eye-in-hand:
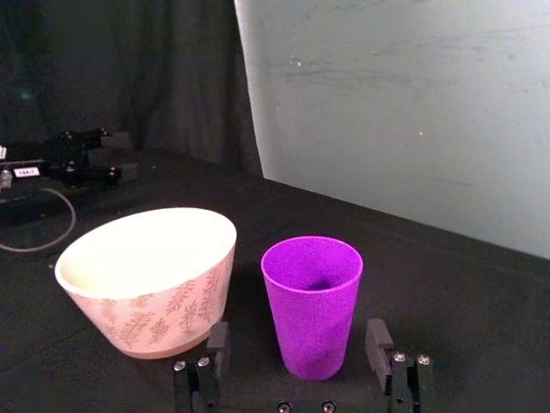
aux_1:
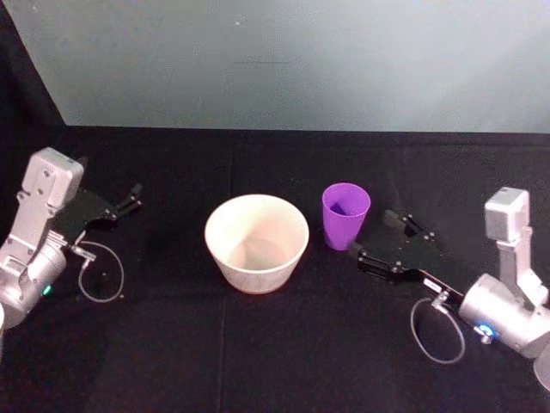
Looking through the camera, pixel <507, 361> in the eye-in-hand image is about 252 mm away.
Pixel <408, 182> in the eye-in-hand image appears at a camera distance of 729 mm.
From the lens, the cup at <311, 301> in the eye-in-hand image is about 192 mm away.
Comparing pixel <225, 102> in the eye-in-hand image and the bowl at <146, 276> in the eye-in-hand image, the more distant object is pixel <225, 102> in the eye-in-hand image.
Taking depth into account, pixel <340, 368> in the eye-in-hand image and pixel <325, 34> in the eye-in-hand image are 713 mm apart.
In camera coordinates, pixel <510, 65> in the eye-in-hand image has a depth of 537 mm.
